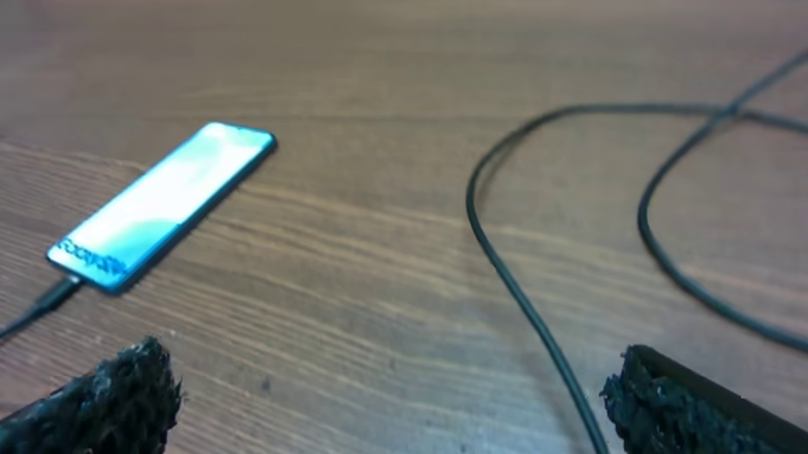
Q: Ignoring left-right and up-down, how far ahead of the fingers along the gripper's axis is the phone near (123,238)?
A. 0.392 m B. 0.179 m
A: B
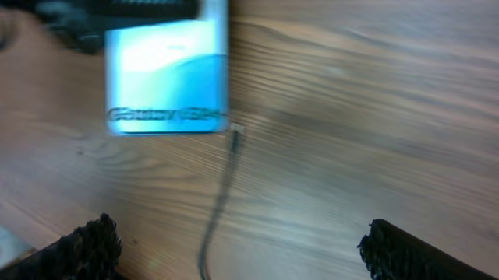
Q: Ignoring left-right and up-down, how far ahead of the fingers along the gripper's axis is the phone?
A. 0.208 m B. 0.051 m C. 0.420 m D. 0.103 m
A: D
